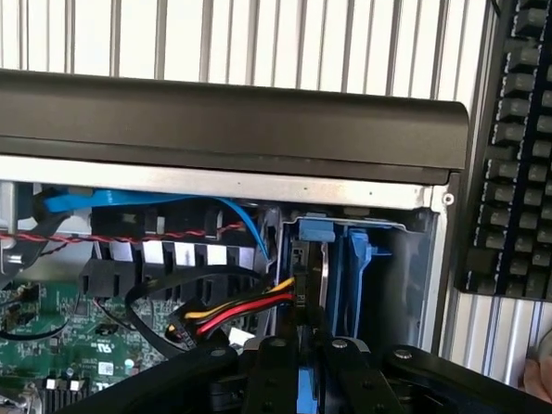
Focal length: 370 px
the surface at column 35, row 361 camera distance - 32.2cm.
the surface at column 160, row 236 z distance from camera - 20.5cm.
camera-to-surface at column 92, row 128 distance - 15.3cm.
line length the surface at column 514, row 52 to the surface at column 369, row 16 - 12.0cm.
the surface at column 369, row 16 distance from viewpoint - 32.3cm.
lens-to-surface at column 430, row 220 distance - 16.8cm.
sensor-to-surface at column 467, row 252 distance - 31.2cm.
